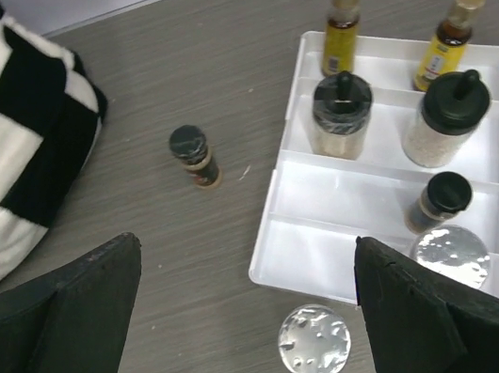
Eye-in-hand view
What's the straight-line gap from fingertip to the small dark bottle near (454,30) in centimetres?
39.5

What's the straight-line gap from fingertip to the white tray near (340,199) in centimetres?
36.9

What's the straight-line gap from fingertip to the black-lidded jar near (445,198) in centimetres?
29.4

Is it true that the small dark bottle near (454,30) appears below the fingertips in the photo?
no

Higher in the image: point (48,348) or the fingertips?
the fingertips

